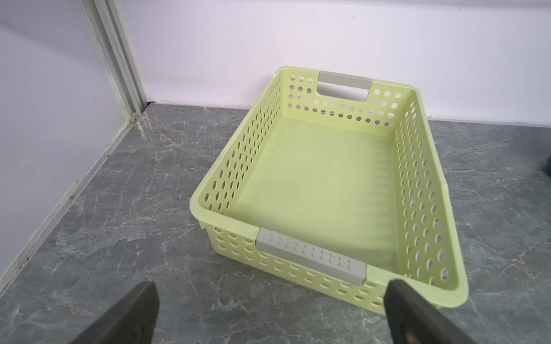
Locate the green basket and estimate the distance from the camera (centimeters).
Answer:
(308, 256), 17.5 centimeters

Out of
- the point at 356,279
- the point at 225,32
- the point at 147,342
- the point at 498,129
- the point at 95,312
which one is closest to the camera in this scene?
the point at 147,342

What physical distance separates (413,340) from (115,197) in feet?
1.099

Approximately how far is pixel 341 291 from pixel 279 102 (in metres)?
0.269

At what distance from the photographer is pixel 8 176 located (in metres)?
0.254

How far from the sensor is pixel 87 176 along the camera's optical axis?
323 mm

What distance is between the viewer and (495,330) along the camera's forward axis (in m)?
0.228

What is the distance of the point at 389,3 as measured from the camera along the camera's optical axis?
363 millimetres

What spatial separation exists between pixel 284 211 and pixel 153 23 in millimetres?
366

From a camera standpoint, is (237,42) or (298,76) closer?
(298,76)

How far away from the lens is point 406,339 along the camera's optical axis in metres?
0.086

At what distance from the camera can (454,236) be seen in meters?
0.192

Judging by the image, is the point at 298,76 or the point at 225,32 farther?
the point at 225,32

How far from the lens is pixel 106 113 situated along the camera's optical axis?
1.297 ft

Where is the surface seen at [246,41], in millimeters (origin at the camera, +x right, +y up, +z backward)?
(-51, 210, -403)

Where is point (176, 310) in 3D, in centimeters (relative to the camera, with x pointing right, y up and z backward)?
(-9.2, -11.9, -22.3)

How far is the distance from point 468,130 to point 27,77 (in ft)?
2.150

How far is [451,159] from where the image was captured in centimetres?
37.8
